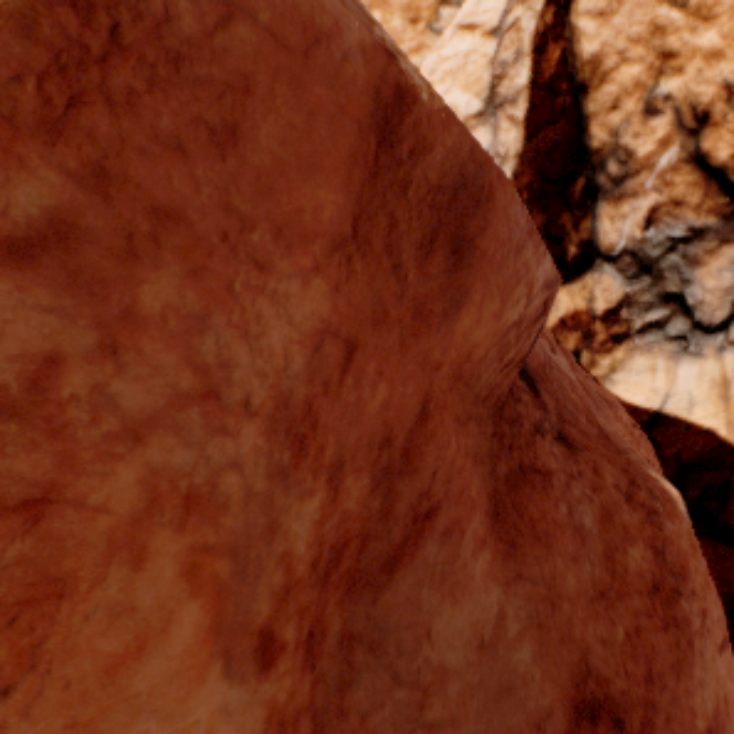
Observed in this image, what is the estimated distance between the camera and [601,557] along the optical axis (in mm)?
4704

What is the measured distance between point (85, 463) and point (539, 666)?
275 cm

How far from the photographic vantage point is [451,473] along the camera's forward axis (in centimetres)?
332

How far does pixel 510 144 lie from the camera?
63.9ft

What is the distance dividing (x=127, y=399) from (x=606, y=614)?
3.55 m

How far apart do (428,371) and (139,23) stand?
5.37 feet

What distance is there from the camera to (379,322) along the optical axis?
8.78 ft

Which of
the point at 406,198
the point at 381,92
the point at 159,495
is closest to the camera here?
the point at 159,495

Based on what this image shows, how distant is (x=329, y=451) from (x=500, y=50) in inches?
752

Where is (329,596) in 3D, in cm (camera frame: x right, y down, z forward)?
(-10, 79, 274)

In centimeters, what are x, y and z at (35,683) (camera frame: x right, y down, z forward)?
(-62, 62, 168)

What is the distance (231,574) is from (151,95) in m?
1.13

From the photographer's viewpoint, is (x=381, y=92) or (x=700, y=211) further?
(x=700, y=211)

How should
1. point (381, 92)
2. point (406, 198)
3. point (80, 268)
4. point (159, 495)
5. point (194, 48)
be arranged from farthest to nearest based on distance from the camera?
point (406, 198) > point (381, 92) > point (194, 48) > point (159, 495) > point (80, 268)

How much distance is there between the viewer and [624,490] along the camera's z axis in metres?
5.38

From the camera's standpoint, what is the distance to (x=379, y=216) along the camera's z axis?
102 inches

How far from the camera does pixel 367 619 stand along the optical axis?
3.03 m

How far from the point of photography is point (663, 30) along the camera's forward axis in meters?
18.4

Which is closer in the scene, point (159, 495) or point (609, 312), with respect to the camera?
point (159, 495)

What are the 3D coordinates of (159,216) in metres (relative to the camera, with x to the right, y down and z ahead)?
(-0.43, -0.32, 1.86)

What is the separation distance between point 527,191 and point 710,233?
486cm

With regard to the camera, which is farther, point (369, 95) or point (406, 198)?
point (406, 198)

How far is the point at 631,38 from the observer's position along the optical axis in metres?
18.9
